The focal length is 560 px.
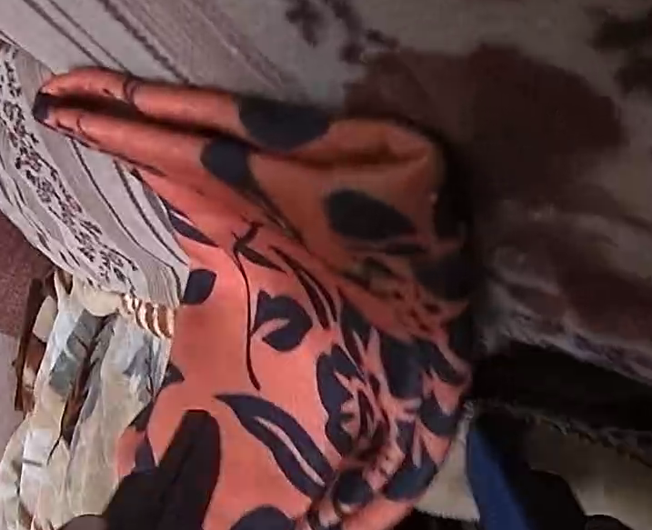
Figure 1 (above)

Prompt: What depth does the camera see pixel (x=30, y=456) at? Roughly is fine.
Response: 413 millimetres

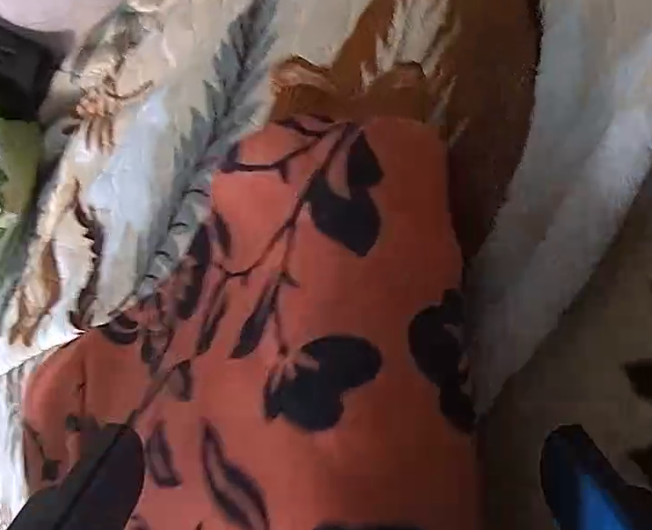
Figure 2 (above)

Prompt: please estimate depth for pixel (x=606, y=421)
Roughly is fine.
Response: 111 millimetres

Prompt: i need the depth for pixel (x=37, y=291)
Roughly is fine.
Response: 447 millimetres

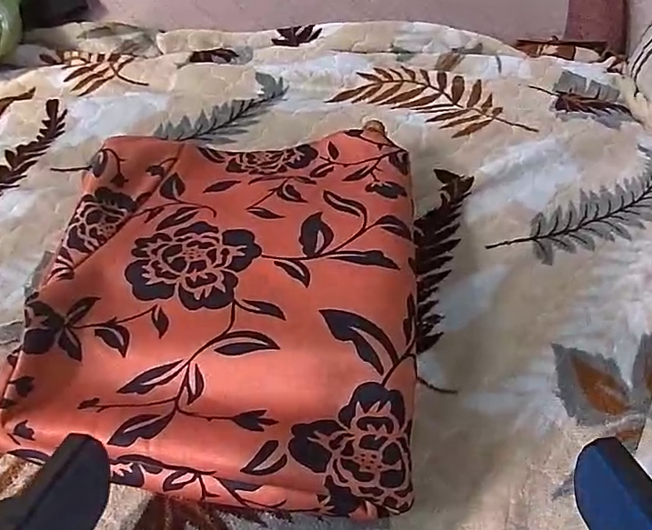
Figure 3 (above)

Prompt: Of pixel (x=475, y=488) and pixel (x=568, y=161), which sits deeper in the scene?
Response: pixel (x=568, y=161)

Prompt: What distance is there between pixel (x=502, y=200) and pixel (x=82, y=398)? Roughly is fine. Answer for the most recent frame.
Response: 350 millimetres

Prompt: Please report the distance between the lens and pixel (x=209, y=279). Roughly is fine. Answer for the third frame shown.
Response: 323 millimetres

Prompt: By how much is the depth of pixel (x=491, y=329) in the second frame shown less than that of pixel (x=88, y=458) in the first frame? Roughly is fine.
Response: 191 millimetres

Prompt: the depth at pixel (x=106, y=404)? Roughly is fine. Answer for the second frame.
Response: 205 millimetres

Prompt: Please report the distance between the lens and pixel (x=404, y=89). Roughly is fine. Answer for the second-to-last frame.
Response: 177 millimetres

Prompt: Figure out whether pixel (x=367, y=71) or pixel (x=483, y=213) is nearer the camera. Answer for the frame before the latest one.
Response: pixel (x=483, y=213)

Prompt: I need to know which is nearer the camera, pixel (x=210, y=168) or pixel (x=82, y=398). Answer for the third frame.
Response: pixel (x=82, y=398)

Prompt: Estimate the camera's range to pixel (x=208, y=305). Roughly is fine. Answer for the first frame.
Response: 168 millimetres

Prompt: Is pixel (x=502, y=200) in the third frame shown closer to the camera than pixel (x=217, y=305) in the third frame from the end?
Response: nope

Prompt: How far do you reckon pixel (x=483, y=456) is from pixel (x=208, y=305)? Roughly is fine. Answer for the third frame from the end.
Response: 99 millimetres

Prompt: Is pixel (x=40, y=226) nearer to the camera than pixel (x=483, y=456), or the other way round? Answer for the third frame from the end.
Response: pixel (x=483, y=456)

